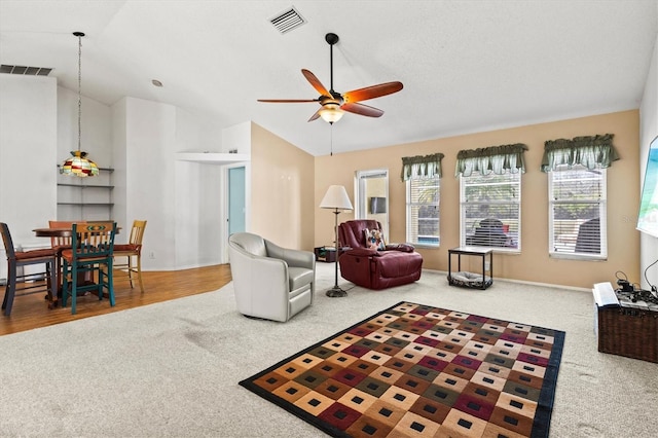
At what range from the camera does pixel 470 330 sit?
119 inches

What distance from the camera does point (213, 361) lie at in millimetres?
2396

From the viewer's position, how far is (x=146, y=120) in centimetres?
628

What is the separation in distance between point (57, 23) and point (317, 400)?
17.8ft

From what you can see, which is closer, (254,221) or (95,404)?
(95,404)

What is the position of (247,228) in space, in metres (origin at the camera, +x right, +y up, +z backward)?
(-1.55, -0.19, -6.23)

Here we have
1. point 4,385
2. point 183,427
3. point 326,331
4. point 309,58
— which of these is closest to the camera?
point 183,427

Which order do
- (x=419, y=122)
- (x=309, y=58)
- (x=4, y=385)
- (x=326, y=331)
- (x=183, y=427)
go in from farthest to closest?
1. (x=419, y=122)
2. (x=309, y=58)
3. (x=326, y=331)
4. (x=4, y=385)
5. (x=183, y=427)

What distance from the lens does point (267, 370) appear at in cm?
224

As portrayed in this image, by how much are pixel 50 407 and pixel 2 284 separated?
186 inches

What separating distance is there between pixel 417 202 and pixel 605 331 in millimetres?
3910

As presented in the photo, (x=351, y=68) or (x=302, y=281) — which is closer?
(x=302, y=281)

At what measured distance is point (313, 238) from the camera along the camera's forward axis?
7.86m

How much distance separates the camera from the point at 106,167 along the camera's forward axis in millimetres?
6668

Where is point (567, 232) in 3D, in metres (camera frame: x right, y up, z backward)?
(3.45, -0.20, -4.77)

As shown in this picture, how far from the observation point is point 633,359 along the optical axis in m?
2.43

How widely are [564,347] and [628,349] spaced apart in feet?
1.29

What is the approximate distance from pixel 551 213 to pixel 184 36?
566 cm

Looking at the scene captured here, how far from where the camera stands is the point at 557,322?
3.28 metres

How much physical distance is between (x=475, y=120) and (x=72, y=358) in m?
5.60

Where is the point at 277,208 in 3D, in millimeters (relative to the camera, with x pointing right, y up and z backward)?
(-1087, 226, -6883)

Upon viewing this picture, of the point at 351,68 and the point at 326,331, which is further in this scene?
the point at 351,68

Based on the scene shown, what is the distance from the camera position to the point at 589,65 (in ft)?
11.6
